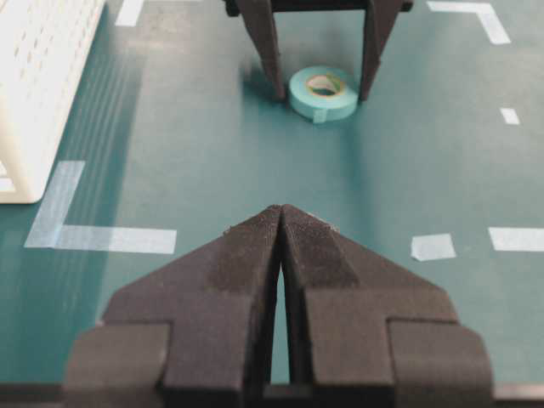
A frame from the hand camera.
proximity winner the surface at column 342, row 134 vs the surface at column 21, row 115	surface at column 21, row 115
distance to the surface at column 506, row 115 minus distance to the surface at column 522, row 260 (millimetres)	91
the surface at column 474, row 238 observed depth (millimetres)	334
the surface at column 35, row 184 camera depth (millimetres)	325
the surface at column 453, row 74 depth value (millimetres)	448
